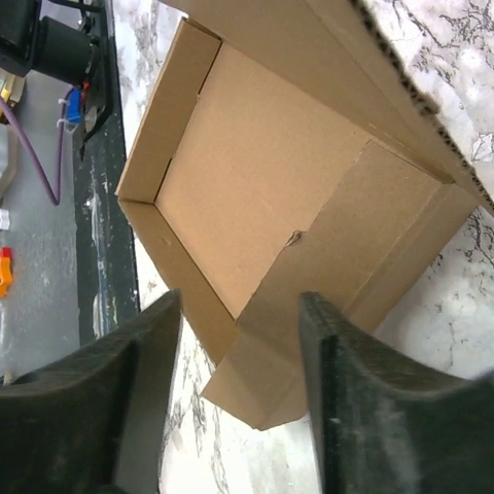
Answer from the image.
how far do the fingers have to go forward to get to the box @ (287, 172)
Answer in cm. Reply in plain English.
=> The box @ (287, 172) is 8.5 cm ahead.
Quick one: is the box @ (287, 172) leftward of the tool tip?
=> no
